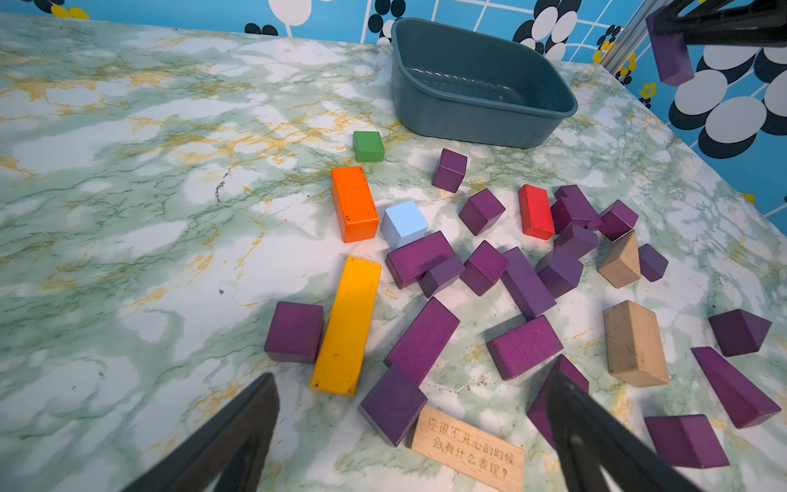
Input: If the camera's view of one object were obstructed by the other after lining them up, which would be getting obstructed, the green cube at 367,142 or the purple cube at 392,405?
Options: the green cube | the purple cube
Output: the green cube
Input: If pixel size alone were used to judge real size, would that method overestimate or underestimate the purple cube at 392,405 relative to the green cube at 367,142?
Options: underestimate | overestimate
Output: overestimate
